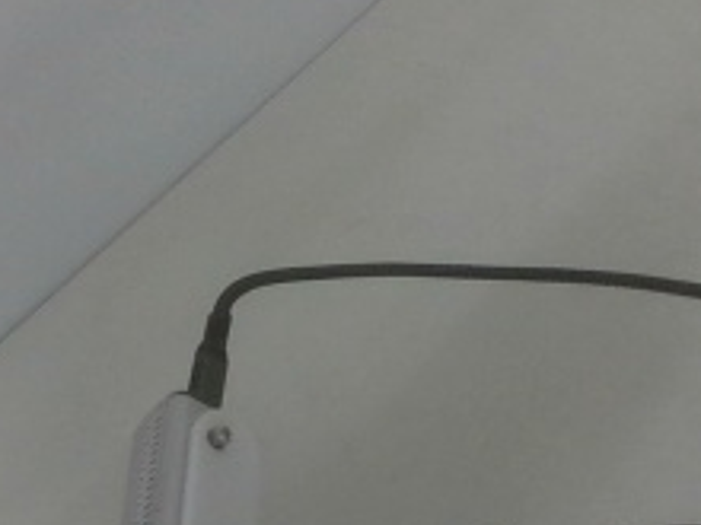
The estimated depth of the point at <520, 338> from the camera is 64.5 centimeters.
Seen from the camera, of the point at <87, 335> and the point at <441, 523> the further one is the point at <87, 335>.
Depth comparison of the point at <215, 198> and the point at <696, 469>: the farther is the point at <215, 198>.
In camera coordinates, the point at <587, 332> has a depth of 64.0 centimeters.
The picture puts the point at <581, 485> at a depth of 59.2 centimeters.
Straight-line distance, the point at <87, 335> to the point at <215, 198>: 10.0 centimeters.
